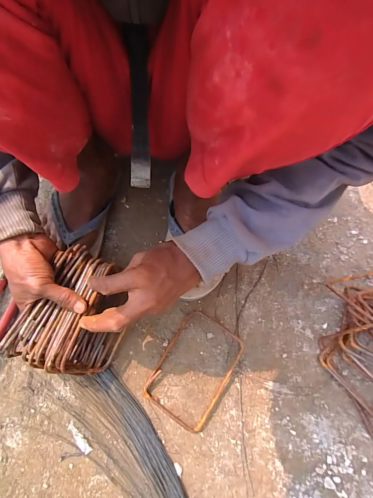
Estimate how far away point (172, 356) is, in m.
0.400
